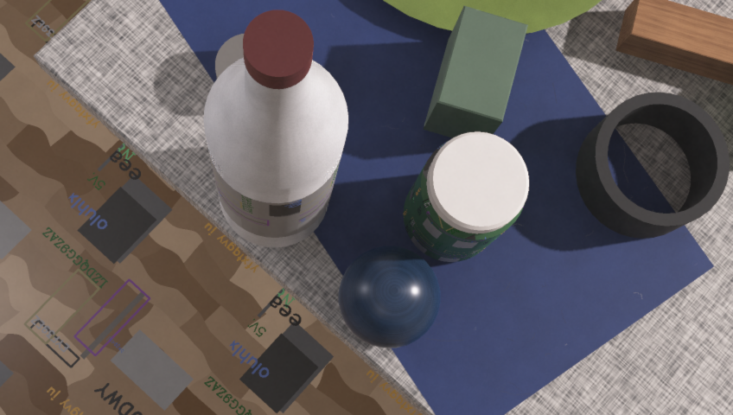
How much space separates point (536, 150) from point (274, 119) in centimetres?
30.7

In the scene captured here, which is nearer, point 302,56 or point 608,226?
point 302,56

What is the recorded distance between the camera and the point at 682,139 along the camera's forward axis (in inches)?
30.76

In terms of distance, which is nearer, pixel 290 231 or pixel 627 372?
pixel 290 231

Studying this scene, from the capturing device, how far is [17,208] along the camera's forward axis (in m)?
1.348

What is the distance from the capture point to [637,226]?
743 mm

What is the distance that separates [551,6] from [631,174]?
13.3 cm

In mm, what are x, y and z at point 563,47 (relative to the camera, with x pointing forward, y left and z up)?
(798, -143, 116)

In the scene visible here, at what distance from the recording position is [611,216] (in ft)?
2.462

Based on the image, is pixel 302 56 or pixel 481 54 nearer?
pixel 302 56

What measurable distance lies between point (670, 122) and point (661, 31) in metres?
0.064

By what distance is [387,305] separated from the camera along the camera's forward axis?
0.683 m

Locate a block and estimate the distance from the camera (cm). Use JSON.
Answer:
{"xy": [475, 74], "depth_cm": 71.7}

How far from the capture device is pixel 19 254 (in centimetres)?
133.7

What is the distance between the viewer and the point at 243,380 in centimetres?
133.0

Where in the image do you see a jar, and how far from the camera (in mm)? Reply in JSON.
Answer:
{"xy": [466, 196], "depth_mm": 650}

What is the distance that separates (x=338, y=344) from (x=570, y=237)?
24.55 inches

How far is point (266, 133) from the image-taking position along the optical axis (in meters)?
0.531

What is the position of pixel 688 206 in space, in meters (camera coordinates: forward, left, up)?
(0.760, -0.224, 0.001)
